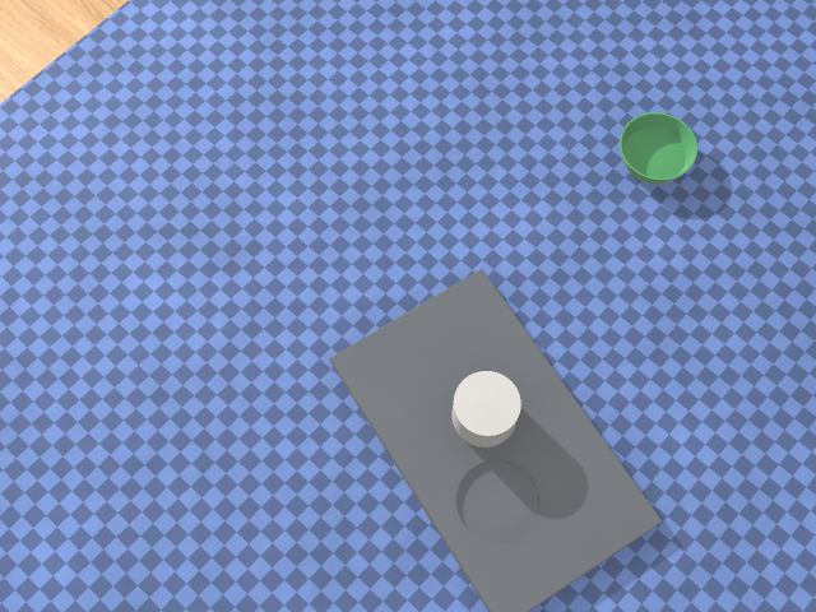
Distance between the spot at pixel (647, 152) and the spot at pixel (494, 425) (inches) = 9 inches
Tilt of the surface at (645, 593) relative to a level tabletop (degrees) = 0 deg
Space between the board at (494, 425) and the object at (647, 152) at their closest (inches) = 5 inches
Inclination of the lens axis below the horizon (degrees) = 68 deg
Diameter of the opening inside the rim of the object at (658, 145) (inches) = 2 inches
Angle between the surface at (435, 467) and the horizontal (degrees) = 0 deg
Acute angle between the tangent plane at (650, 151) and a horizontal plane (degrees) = 0 deg
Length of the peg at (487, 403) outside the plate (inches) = 1 inch
